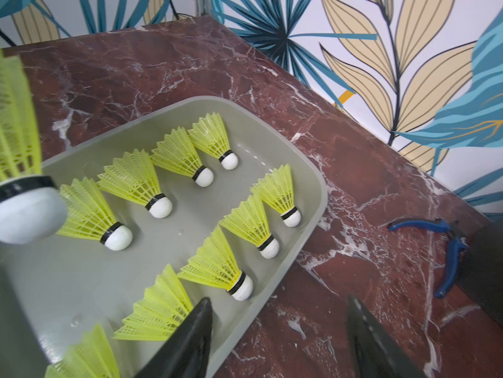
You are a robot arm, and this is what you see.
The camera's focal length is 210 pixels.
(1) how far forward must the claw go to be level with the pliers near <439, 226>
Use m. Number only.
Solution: 0.230
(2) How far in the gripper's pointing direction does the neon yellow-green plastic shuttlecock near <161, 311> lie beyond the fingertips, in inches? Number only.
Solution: 2.3
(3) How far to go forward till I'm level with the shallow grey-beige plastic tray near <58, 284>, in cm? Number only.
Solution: 9.0
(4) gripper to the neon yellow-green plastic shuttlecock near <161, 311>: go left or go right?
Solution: left
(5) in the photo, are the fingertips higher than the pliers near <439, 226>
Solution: no
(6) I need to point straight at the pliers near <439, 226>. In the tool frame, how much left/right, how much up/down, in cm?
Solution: right: 26.8, then down: 12.6
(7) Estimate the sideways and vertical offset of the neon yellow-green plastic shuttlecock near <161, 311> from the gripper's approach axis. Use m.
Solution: left: 0.106, then down: 0.089
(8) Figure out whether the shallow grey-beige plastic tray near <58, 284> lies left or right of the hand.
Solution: left
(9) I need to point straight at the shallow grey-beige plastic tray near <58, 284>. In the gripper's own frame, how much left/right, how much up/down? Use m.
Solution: left: 0.230, then down: 0.095
